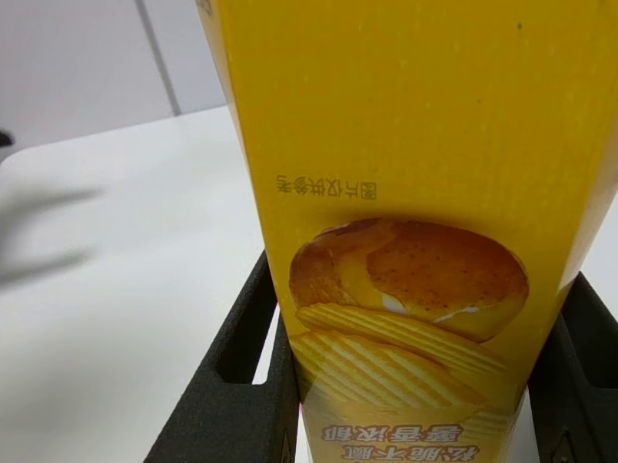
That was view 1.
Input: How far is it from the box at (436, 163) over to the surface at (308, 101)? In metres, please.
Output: about 0.018 meters
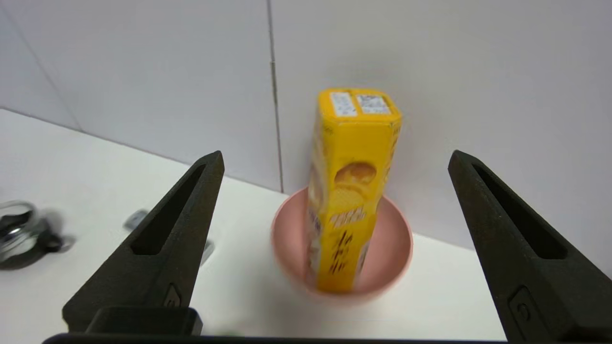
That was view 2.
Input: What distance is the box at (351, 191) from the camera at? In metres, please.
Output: about 0.261 meters
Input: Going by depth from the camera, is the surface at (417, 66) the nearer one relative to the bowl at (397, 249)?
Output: yes
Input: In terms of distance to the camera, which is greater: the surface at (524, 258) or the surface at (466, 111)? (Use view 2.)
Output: the surface at (466, 111)
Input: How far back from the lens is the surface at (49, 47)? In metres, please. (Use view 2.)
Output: about 0.440 meters
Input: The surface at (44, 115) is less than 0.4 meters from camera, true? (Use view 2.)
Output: no
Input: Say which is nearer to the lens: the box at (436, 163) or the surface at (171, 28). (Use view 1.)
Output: the box at (436, 163)
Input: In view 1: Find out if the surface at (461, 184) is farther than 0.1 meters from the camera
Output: no
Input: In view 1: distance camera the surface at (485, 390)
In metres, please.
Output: about 0.092 meters
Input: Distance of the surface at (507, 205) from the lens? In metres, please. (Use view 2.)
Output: about 0.091 meters
